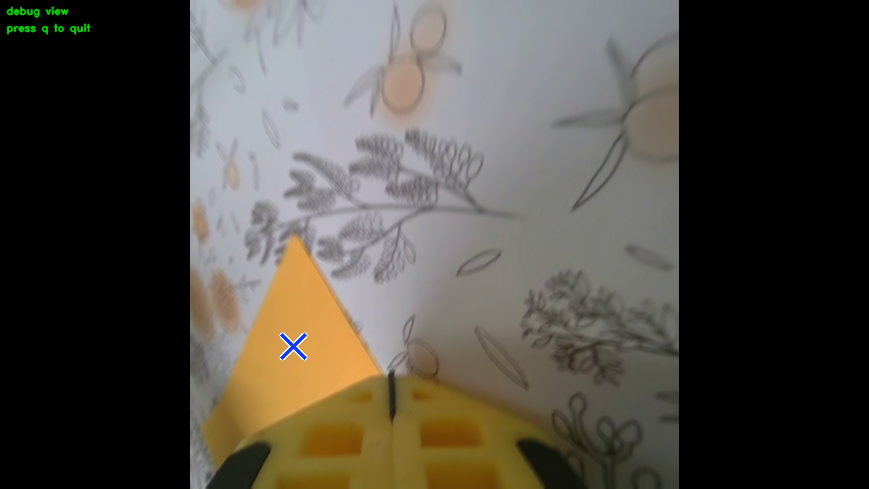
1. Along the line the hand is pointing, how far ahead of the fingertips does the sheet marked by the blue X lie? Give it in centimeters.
4.1
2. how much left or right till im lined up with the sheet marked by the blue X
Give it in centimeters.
left: 3.4
